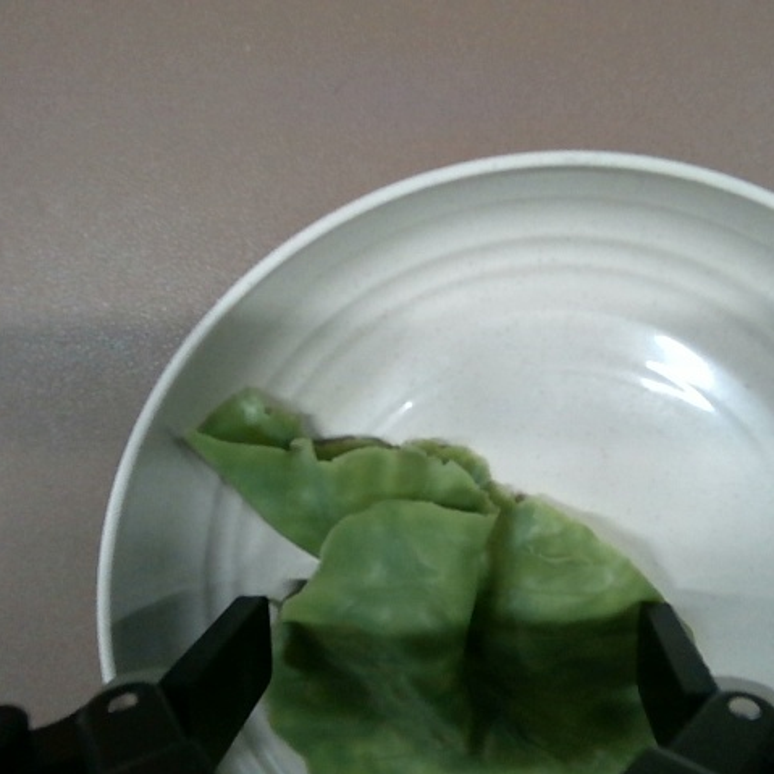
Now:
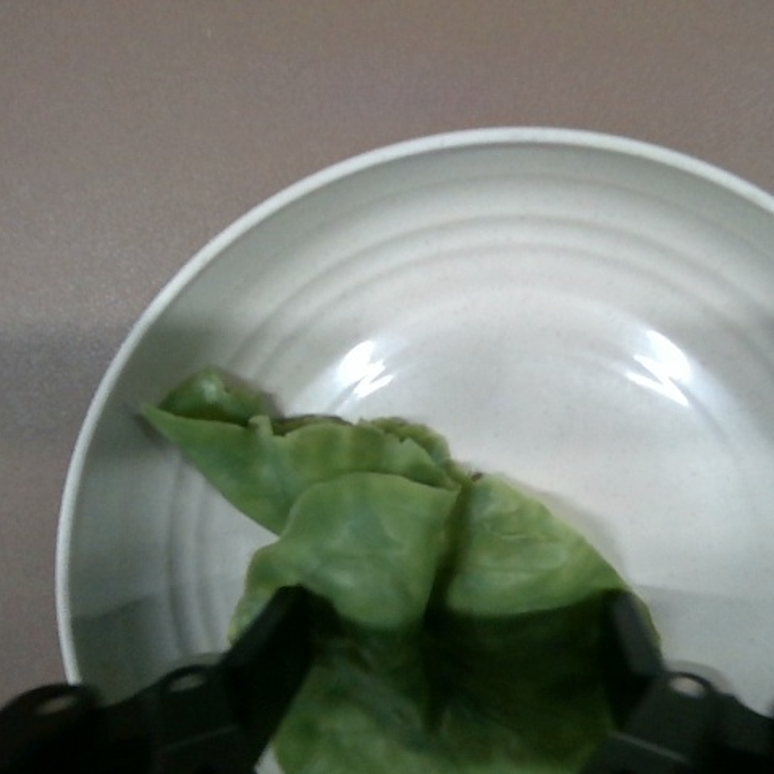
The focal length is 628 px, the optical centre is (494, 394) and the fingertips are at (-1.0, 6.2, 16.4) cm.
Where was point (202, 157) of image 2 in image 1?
[240, 173]
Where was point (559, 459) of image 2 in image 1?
[602, 480]
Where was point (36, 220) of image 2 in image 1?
[71, 236]
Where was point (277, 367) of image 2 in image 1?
[316, 387]
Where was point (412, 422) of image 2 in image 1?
[454, 443]
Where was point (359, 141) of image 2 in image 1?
[400, 157]
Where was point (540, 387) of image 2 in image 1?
[583, 408]
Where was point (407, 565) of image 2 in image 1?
[444, 592]
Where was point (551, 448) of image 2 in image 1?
[594, 469]
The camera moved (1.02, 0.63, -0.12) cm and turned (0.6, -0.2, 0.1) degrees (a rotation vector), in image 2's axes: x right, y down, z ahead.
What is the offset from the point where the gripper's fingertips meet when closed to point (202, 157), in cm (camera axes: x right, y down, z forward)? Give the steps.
Match in image 1: (240, 173)
Lens distortion: small
Without the rotation = (240, 173) rotated by (-0.6, 0.2, -0.1) degrees = (243, 181)
Shift in x = 243 - 202 = 41 px
Pixels from centre = 243 - 494 = -251 px
Depth = (focal length · move right - pixels from centre · move ahead) / shift = (628 · 1.02 - (-251) · (-0.12)) / 41 = (640.56 - 30.12) / 41 = 610.44 / 41 = 14.9 cm
Right of the camera = (x - centre x) · depth / focal length = (202 - 494) · 14.9 / 628 = -6.9 cm
Down from the camera = (y - centre y) · depth / focal length = (157 - 394) · 14.9 / 628 = -5.6 cm
Offset = (right, down, depth) - fingertips = (-6.9, -5.6, 14.9) - (-1.0, 6.2, 16.4) = (-5.9, -11.8, -1.5) cm
Between the fingers? no
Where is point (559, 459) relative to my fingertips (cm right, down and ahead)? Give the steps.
Match in image 1: (602, 480)
Lens distortion: small
Without the rotation = (602, 480) rotated by (-0.6, 0.2, -0.1) degrees = (605, 487)
Shift in x = 605 - 559 = 46 px
Pixels from centre = 605 - 494 = 111 px
Depth = (focal length · move right - pixels from centre · move ahead) / shift = (628 · 1.02 - 111 · (-0.12)) / 46 = (640.56 - (-13.32)) / 46 = 653.88 / 46 = 14.2 cm
Right of the camera = (x - centre x) · depth / focal length = (559 - 494) · 14.2 / 628 = 1.5 cm
Down from the camera = (y - centre y) · depth / focal length = (459 - 394) · 14.2 / 628 = 1.5 cm
Offset = (right, down, depth) - fingertips = (1.5, 1.5, 14.2) - (-1.0, 6.2, 16.4) = (2.5, -4.7, -2.2) cm
Between the fingers? no
